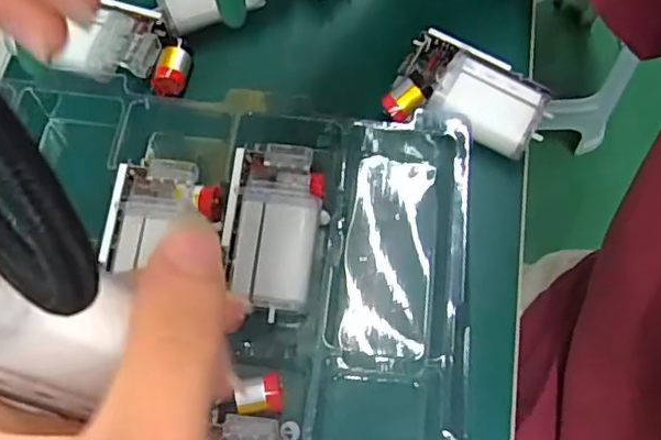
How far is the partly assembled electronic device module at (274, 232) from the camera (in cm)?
30.6
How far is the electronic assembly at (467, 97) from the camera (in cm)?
33.7
